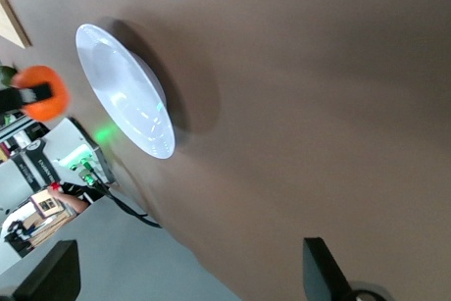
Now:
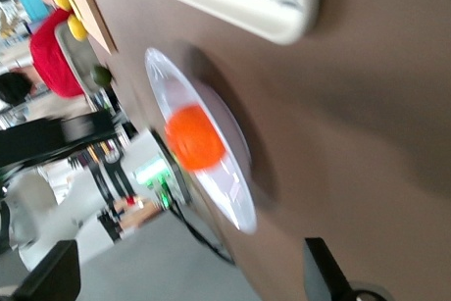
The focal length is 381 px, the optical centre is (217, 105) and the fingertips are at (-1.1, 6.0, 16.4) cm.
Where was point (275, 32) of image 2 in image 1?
out of view
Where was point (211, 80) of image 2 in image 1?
[132, 45]
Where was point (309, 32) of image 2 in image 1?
out of view
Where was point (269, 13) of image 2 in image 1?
out of view
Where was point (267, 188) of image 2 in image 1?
[180, 124]
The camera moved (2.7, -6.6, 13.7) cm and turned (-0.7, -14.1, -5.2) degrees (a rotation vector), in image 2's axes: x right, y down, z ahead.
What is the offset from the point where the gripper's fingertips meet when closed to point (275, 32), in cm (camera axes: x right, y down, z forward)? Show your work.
In image 1: out of view, so can't triangulate
Depth ≈ 21.0 cm
Right of the camera = (x - centre x) * depth / focal length = (275 - 217) * 21.0 / 381 = 3.2 cm
Down from the camera = (y - centre y) * depth / focal length = (32 - 105) * 21.0 / 381 = -4.0 cm
From the fingertips = (right, down, depth) - fingertips = (3.2, -4.0, 21.0) - (-1.1, 6.0, 16.4) = (4.3, -10.0, 4.6) cm
Would closing now pinch that exact spot? no
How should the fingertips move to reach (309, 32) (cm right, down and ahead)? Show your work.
In image 1: out of view, so can't triangulate
Depth ≈ 20.3 cm
Right of the camera = (x - centre x) * depth / focal length = (309 - 217) * 20.3 / 381 = 4.9 cm
Down from the camera = (y - centre y) * depth / focal length = (32 - 105) * 20.3 / 381 = -3.9 cm
From the fingertips = (right, down, depth) - fingertips = (4.9, -3.9, 20.3) - (-1.1, 6.0, 16.4) = (6.0, -9.9, 3.9) cm
Would closing now pinch that exact spot? no
